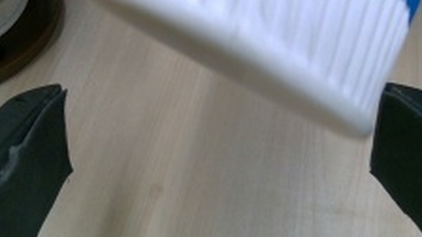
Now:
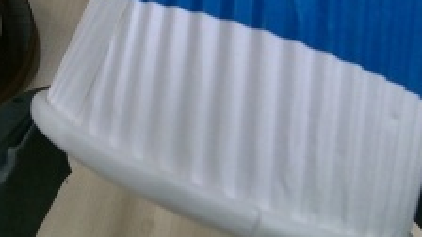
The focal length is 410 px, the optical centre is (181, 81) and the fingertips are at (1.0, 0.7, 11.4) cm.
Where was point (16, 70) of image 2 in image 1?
[40, 32]
